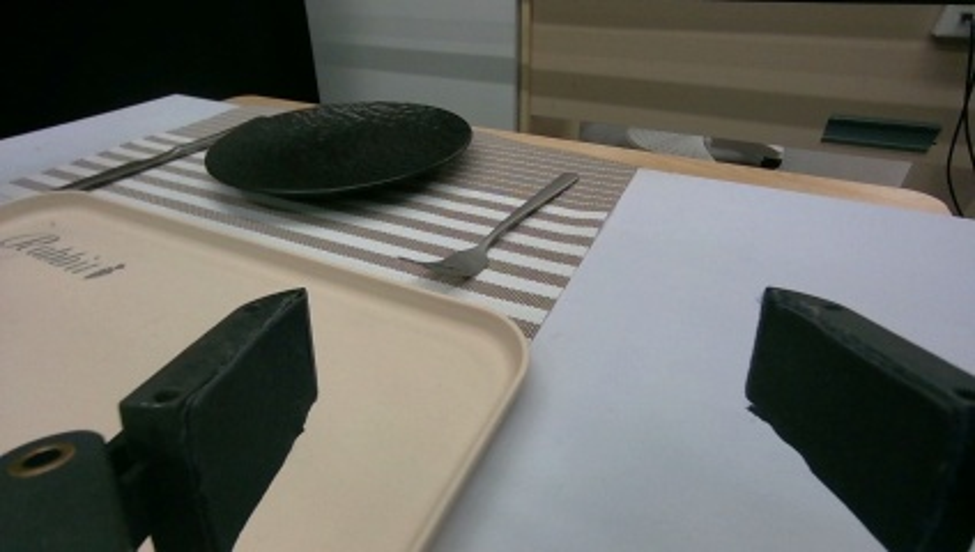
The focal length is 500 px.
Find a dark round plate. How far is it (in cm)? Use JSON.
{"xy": [336, 148], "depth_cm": 42.5}
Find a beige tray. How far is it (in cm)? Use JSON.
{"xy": [421, 355], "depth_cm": 22.2}
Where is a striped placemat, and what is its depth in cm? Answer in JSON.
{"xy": [417, 221], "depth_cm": 33.1}
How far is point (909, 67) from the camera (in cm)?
106.9
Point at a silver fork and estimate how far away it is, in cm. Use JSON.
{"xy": [461, 265], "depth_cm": 28.5}
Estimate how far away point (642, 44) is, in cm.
128.1
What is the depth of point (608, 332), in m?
0.237
